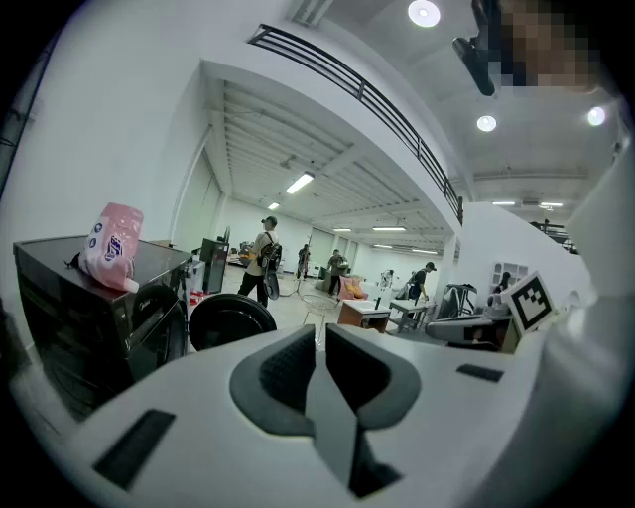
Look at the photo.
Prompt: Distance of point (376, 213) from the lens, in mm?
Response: 3827 mm

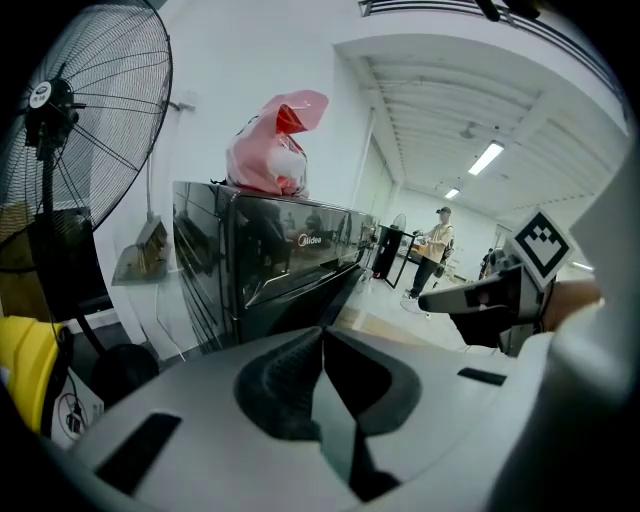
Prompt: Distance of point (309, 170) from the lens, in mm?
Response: 1174 mm

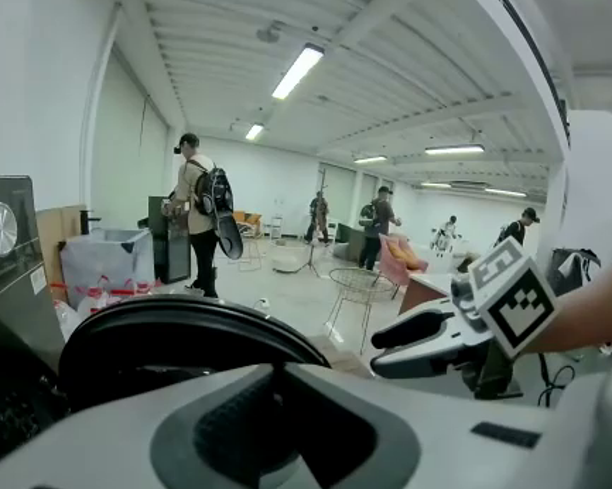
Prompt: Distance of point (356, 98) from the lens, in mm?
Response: 3014 mm

